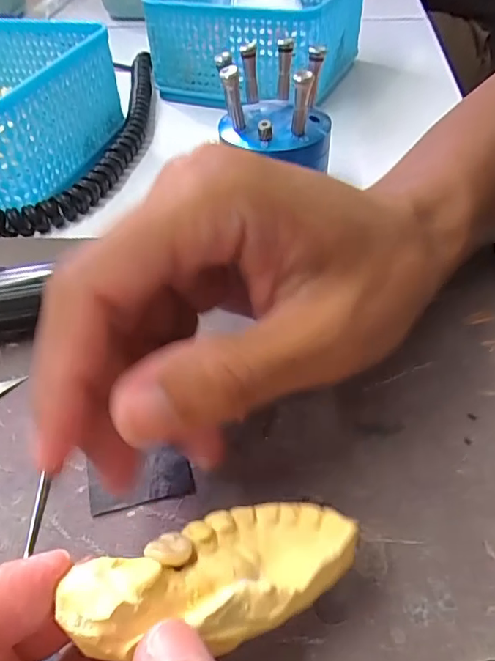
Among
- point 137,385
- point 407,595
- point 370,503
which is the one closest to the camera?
point 137,385

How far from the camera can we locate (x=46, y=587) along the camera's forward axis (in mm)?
96

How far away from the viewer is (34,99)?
0.274 m

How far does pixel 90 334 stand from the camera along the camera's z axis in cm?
11.9

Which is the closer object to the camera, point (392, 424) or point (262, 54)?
point (392, 424)

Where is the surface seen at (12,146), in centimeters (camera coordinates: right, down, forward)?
(-11.9, -9.2, 26.6)

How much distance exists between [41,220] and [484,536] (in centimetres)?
24.8

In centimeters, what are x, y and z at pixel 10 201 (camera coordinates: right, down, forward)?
(-12.8, -6.9, 28.2)

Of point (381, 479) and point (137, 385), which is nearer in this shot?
point (137, 385)

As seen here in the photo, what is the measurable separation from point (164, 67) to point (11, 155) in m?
0.165

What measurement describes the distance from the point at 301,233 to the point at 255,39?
0.270m

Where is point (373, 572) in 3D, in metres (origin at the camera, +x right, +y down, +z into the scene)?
(0.036, 0.070, 0.148)

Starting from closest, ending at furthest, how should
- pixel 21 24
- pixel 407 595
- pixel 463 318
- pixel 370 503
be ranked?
pixel 407 595 < pixel 370 503 < pixel 463 318 < pixel 21 24

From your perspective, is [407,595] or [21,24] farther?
[21,24]

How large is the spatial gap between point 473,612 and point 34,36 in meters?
0.397

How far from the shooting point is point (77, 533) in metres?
0.158

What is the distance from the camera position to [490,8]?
1.054 metres

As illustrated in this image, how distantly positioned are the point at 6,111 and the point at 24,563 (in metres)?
0.232

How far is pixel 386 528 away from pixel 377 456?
0.025 metres

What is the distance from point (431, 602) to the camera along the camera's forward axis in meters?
0.141

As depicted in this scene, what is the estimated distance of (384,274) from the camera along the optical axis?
0.479 ft

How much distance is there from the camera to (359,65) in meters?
0.430

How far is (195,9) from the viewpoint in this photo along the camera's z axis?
0.348 m
